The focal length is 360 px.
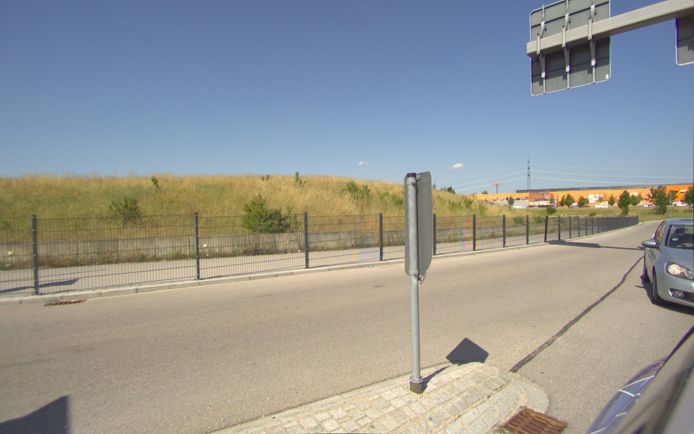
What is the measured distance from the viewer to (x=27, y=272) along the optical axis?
895 centimetres

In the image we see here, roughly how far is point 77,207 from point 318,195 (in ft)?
41.7

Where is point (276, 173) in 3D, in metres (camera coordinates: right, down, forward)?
(-6.63, -3.80, 35.94)

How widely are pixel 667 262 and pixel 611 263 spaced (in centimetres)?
587

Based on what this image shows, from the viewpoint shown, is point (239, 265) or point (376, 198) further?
point (376, 198)

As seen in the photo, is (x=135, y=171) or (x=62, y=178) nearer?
(x=62, y=178)

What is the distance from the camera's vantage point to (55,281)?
761 cm

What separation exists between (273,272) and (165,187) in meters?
16.2

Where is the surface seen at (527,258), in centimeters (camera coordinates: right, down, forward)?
(617, 144, 1194)

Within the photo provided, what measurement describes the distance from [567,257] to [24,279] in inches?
604

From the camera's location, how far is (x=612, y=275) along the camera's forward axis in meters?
8.76

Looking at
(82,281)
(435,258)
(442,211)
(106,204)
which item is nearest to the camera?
(82,281)

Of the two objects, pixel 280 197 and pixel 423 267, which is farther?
pixel 280 197

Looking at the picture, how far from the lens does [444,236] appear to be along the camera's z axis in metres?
20.3

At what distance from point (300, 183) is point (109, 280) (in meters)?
21.2

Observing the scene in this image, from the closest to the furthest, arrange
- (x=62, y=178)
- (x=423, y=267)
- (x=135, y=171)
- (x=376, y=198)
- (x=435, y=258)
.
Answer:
(x=423, y=267)
(x=435, y=258)
(x=62, y=178)
(x=135, y=171)
(x=376, y=198)

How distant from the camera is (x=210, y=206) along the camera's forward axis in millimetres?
18374

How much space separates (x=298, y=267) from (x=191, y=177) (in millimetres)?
17530

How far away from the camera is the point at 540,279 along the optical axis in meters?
8.03

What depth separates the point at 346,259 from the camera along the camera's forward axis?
36.3 feet

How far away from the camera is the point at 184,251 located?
11.7 meters

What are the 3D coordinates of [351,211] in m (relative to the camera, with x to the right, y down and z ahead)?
(0.53, -0.07, 22.22)

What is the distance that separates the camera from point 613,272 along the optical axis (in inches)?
366
